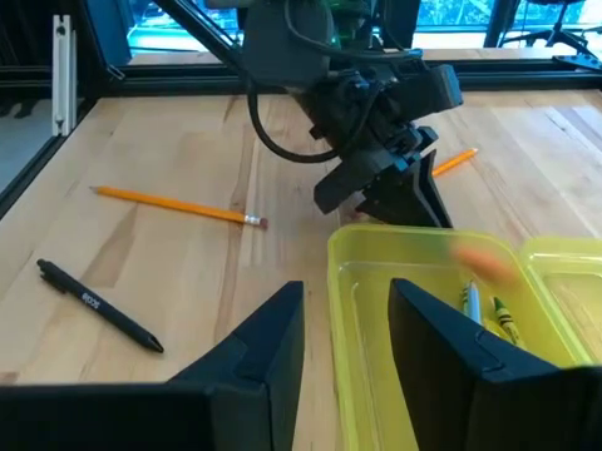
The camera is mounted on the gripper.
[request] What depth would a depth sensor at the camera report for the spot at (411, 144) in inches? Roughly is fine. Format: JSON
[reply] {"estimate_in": 12}
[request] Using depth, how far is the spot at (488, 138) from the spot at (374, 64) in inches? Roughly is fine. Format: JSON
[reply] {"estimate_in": 10}
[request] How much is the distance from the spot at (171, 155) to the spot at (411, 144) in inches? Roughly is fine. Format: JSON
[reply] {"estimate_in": 11}
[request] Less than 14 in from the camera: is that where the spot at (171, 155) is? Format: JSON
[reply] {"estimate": false}
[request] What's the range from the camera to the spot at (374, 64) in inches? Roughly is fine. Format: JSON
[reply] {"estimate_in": 12}
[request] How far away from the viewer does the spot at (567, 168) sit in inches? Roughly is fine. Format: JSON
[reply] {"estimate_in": 17}
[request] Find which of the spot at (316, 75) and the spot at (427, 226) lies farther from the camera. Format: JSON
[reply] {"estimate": "spot at (427, 226)"}
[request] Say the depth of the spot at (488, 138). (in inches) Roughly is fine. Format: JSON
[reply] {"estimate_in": 19}
